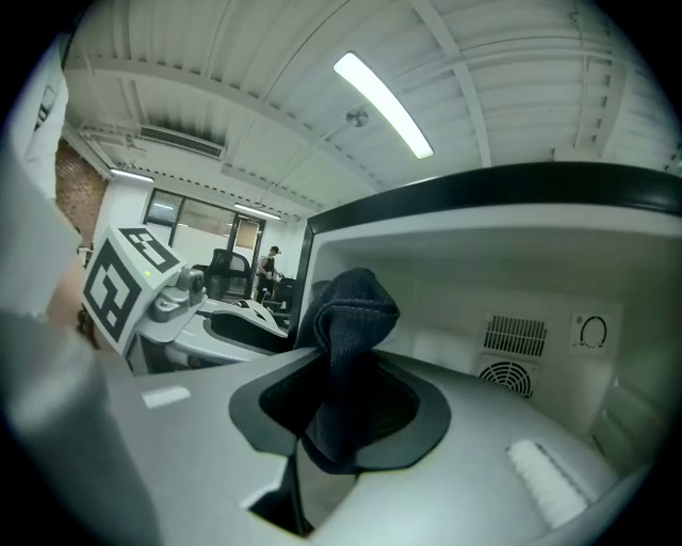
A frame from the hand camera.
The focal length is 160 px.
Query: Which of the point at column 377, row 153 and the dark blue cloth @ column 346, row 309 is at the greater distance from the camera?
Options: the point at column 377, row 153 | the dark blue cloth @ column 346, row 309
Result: the point at column 377, row 153
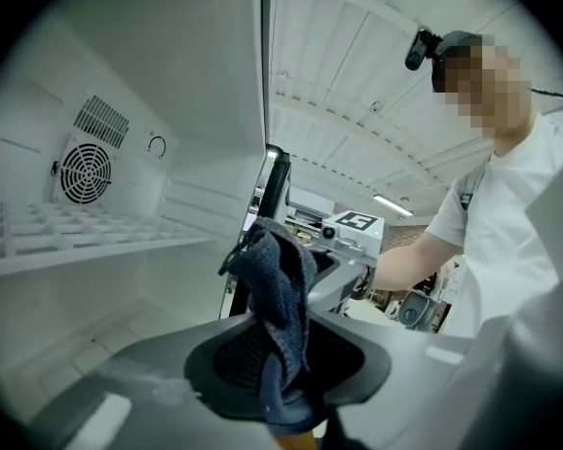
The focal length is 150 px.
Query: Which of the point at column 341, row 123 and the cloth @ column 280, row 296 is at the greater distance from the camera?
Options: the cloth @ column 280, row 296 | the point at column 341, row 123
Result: the point at column 341, row 123
